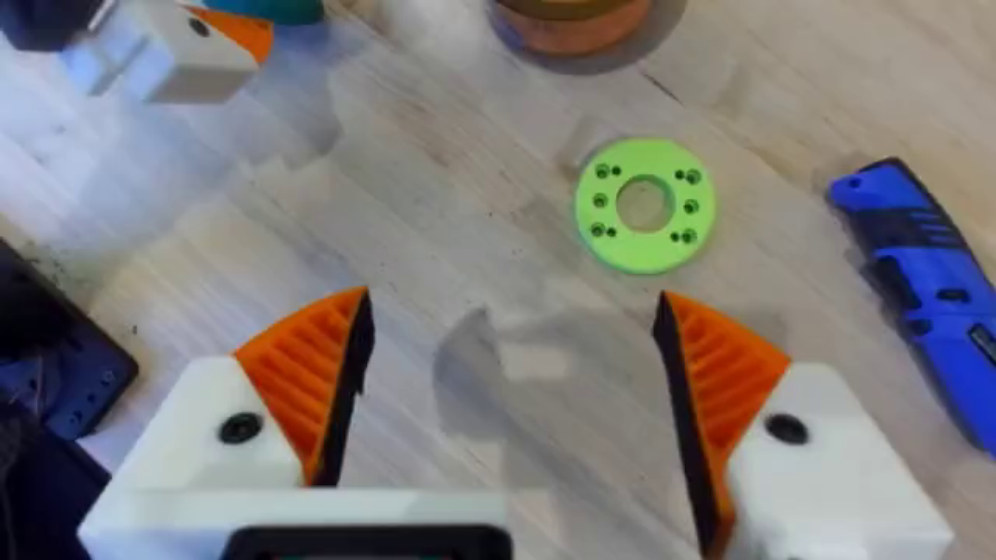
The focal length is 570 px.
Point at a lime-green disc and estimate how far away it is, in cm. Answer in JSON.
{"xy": [645, 206], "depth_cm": 38.1}
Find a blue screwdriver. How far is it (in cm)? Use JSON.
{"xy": [918, 288], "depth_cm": 33.8}
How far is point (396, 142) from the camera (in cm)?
40.1
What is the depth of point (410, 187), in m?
0.40
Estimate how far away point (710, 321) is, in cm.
19.4
